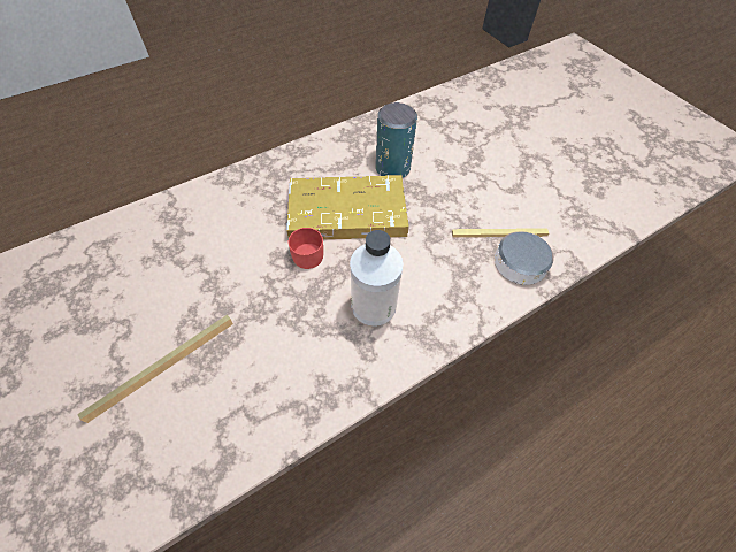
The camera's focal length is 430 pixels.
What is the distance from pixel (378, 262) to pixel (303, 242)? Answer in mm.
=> approx. 218 mm
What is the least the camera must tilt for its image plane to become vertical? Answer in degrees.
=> approx. 57 deg
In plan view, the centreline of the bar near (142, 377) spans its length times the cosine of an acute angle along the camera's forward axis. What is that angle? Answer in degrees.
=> approx. 47 deg
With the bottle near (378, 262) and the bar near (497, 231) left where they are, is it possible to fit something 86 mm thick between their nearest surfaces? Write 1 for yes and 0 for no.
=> 1
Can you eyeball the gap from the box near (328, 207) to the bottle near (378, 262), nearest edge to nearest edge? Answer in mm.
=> approx. 94 mm
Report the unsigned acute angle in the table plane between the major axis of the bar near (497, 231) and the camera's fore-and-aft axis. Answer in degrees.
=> approx. 87 deg
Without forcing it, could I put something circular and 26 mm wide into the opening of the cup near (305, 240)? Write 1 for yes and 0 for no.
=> 1
